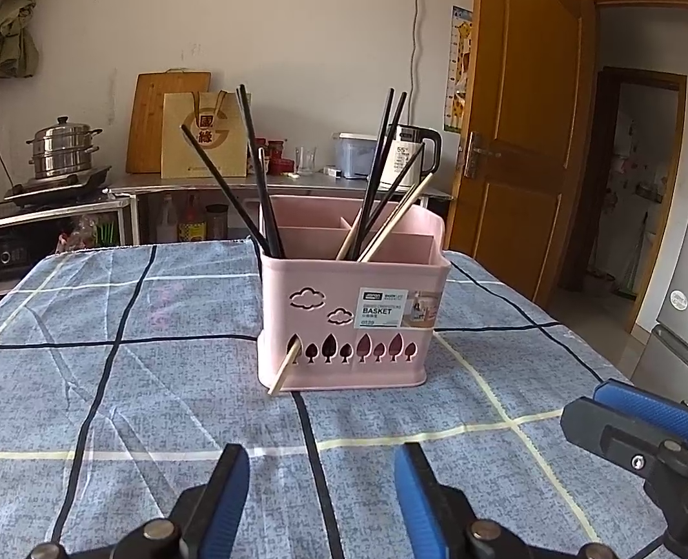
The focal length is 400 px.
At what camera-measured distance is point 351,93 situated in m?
1.62

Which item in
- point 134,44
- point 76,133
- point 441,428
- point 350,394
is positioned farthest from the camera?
point 134,44

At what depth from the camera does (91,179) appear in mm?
1120

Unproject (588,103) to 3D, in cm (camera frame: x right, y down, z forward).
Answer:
(118.3, -91.6, 154.0)

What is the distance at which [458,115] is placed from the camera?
5.903ft

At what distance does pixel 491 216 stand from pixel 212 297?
1360 mm

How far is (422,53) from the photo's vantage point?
5.344ft

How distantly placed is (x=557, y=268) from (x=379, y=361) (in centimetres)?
189.6

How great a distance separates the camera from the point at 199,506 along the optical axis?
0.07m

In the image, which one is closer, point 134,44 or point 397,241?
point 397,241

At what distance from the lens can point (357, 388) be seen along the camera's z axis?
1.051 feet

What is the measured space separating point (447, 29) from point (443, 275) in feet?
6.06

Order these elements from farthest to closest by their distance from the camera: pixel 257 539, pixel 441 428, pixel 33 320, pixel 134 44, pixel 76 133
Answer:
pixel 134 44
pixel 76 133
pixel 33 320
pixel 441 428
pixel 257 539

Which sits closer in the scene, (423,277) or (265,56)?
(423,277)

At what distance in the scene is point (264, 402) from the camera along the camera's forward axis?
11.27 inches

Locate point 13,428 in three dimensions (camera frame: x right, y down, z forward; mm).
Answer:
(-251, 100, 207)

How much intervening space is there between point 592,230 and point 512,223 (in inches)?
75.69

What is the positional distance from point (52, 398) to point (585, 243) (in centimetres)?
352.2

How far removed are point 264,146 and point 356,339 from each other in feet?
4.66

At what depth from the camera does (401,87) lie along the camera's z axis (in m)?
1.67

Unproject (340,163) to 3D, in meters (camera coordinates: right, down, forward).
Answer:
(-0.010, -0.478, 1.587)

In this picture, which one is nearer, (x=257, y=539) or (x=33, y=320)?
(x=257, y=539)

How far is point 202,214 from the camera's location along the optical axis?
1507mm
